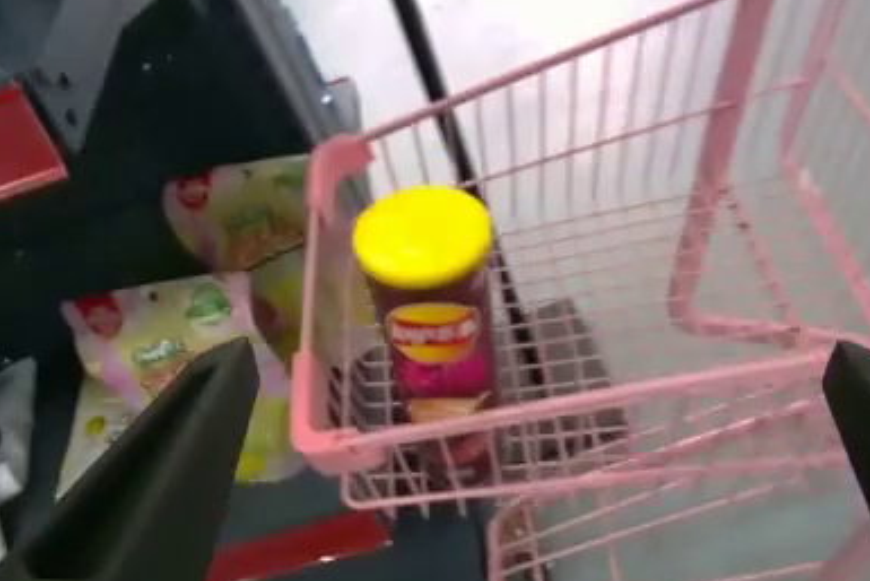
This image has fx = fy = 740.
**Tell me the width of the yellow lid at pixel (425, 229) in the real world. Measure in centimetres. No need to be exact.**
7 centimetres

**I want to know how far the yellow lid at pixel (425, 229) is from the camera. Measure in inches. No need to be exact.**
Looks like 15 inches.

